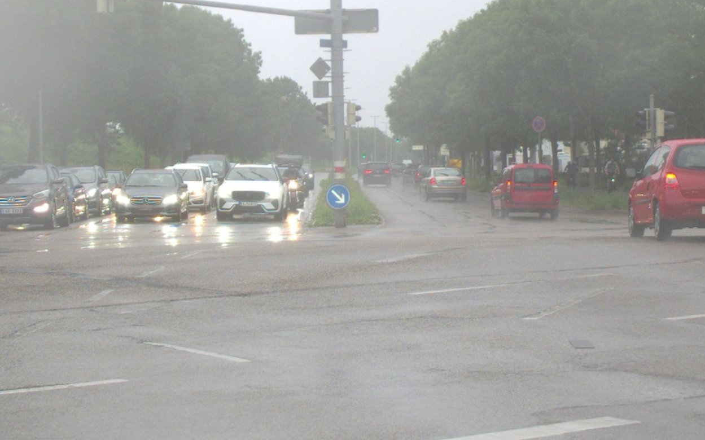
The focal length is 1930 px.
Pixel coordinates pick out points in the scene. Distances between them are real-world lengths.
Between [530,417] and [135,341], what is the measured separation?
4.68m

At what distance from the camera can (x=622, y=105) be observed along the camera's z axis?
70.6 m

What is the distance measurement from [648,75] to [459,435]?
196 feet

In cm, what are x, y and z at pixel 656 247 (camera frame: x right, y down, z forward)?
(387, 35, 2465)

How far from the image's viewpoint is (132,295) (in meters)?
18.4

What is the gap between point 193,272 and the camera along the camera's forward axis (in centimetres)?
2115

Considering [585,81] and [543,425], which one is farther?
[585,81]

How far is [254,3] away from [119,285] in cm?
2742

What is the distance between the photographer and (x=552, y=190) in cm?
5574

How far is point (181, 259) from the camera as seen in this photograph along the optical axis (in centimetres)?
2296

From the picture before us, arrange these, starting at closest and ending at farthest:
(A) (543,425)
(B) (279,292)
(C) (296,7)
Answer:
1. (A) (543,425)
2. (B) (279,292)
3. (C) (296,7)

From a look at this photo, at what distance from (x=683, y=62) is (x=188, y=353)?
191 ft

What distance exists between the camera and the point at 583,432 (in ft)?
34.3

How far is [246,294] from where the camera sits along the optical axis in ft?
60.5

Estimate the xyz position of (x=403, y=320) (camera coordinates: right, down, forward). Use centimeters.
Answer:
(43, 84, 1628)

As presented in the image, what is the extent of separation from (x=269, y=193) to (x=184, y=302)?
37.5 metres

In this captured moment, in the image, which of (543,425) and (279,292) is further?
(279,292)

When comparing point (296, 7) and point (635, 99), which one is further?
point (635, 99)

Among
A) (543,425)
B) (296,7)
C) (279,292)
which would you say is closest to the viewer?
(543,425)

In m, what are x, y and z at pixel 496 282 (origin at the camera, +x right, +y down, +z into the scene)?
(1.48, 0.63, 19.77)

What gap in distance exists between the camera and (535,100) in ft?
260

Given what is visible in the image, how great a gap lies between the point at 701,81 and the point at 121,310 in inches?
2310

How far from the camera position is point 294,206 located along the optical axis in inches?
2182
